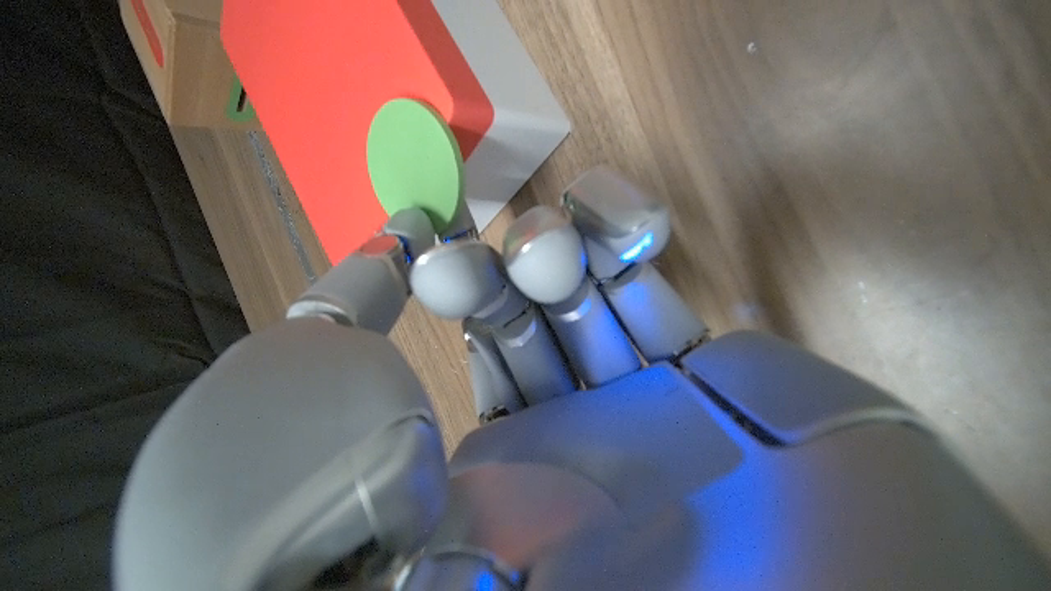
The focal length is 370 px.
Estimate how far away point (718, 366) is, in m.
0.077
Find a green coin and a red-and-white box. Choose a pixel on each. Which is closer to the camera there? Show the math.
Green coin: pixel (413, 156), depth ~ 12.3 cm
Red-and-white box: pixel (335, 99), depth ~ 16.5 cm
Comparison: 12.3 < 16.5
Closer to the camera: green coin
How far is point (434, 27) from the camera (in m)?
0.141
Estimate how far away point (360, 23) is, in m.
0.144
